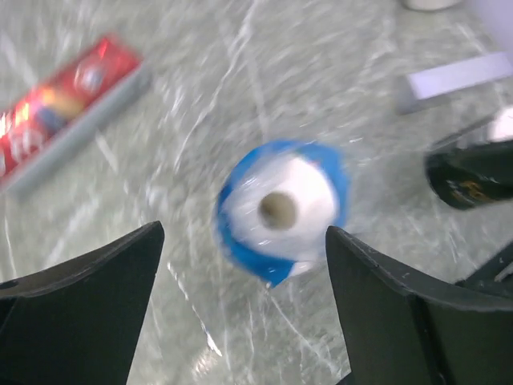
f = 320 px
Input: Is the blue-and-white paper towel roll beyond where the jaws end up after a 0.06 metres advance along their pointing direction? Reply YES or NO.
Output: YES.
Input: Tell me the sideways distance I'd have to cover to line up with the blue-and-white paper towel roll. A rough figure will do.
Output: Right by 0.03 metres.
